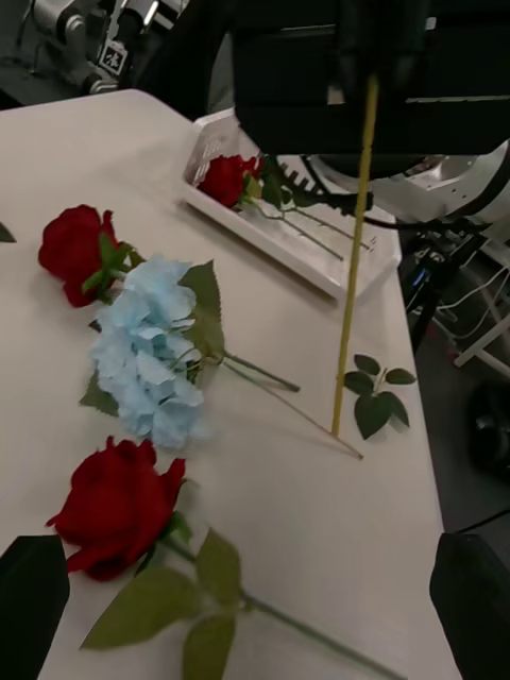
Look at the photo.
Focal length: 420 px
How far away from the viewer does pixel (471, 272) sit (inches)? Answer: About 170.8 inches from the camera.
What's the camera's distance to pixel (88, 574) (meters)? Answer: Approximately 0.257 meters.
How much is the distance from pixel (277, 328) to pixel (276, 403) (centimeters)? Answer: The distance is about 13.2 centimeters.
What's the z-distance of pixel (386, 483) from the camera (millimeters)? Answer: I'd estimate 458 millimeters.
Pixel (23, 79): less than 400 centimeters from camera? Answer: Yes
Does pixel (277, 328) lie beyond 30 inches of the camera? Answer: No
